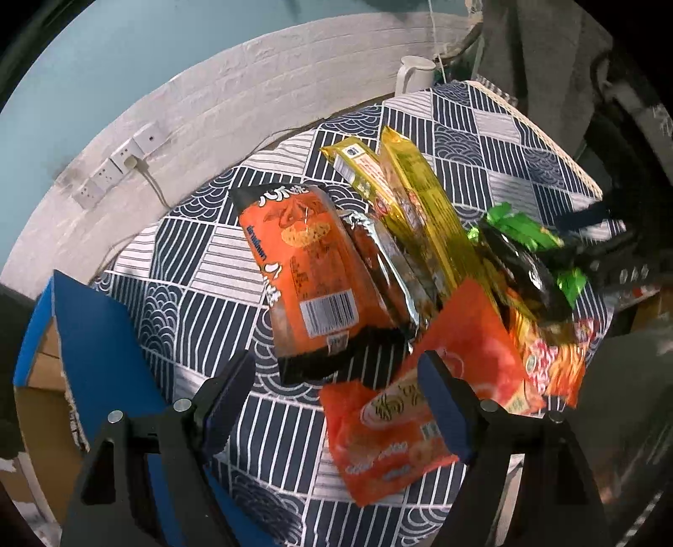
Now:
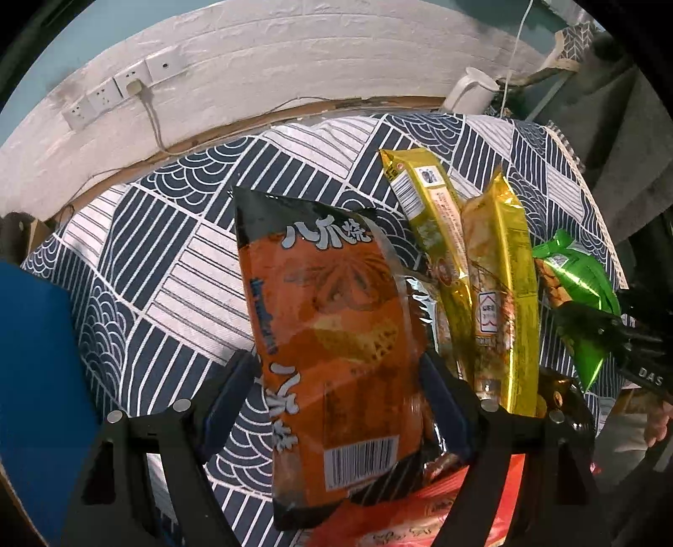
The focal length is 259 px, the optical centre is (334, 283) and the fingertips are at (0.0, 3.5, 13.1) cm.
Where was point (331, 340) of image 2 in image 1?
[291, 239]
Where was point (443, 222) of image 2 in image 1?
[368, 174]
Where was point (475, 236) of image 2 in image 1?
[387, 172]
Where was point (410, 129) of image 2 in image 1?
[340, 127]
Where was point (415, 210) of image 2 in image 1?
[351, 176]
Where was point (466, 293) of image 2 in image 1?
[398, 211]
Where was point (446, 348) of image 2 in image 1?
[395, 255]
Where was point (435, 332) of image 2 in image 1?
[378, 240]
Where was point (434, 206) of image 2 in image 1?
[359, 167]
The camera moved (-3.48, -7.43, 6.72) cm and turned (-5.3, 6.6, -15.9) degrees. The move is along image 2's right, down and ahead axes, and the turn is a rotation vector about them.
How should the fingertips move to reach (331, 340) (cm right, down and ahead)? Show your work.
Same point in image 1: (291, 239)
Lens distortion: small
Corrected for the turn = (291, 239) rotated by (5.3, -6.6, 15.9) degrees = (277, 198)
Shift in y = 198 - 340 = -142 px
Pixels from centre = 198 - 283 = -85 px
Depth = (focal length * move down - pixels from centre * move ahead) / shift = (259 * (-7.43) - (-85) * 6.72) / (-142) = (-1924.37 - (-571.2)) / (-142) = -1353.17 / (-142) = 9.5 cm
Right of the camera = (x - centre x) * depth / focal length = (331 - 334) * 9.5 / 259 = -0.1 cm
Down from the camera = (y - centre y) * depth / focal length = (340 - 283) * 9.5 / 259 = 2.1 cm
Offset = (right, down, depth) - fingertips = (-0.1, 2.1, 9.5) - (0.0, 3.5, 13.1) = (-0.1, -1.4, -3.6) cm
Would closing now pinch that exact spot? no
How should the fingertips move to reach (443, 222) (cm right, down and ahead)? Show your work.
Same point in image 1: (368, 174)
Lens distortion: small
Corrected for the turn = (368, 174) rotated by (5.3, -6.6, 15.9) degrees = (372, 157)
Shift in x = 372 - 443 = -71 px
Pixels from centre = 372 - 334 = 38 px
Depth = (focal length * move right - pixels from centre * move ahead) / shift = (259 * (-3.48) - 38 * 6.72) / (-71) = (-901.32 - 255.36) / (-71) = -1156.68 / (-71) = 16.3 cm
Right of the camera ≈ 7.5 cm
Down from the camera ≈ -4.2 cm
Offset = (right, down, depth) - fingertips = (7.5, -4.2, 16.3) - (0.0, 3.5, 13.1) = (7.5, -7.7, 3.2) cm
Would closing now pinch that exact spot? no
